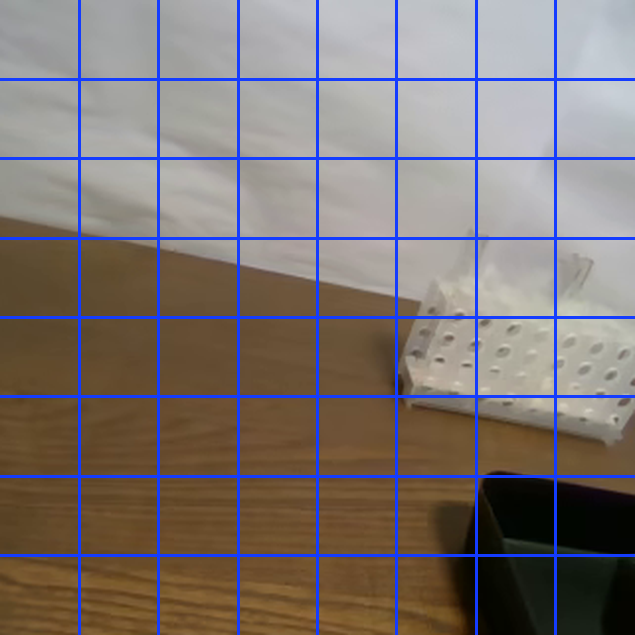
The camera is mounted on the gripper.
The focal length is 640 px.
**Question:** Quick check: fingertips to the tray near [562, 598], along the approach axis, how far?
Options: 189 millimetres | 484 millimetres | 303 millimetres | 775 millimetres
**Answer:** 189 millimetres

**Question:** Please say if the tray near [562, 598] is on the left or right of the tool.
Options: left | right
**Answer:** right

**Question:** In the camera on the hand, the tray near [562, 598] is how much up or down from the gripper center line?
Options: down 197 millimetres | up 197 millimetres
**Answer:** down 197 millimetres

